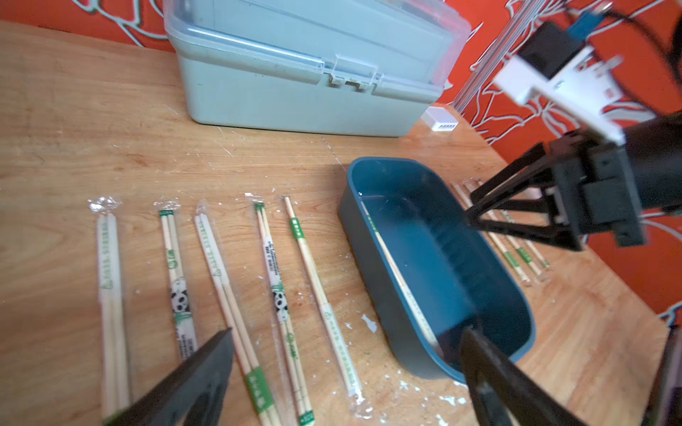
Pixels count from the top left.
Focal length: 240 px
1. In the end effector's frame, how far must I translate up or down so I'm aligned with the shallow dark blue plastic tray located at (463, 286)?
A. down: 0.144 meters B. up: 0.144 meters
A
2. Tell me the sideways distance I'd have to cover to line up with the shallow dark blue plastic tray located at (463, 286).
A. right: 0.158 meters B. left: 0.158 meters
A
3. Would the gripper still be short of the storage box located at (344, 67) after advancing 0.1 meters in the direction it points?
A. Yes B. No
A
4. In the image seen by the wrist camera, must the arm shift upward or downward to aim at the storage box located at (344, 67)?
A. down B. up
B
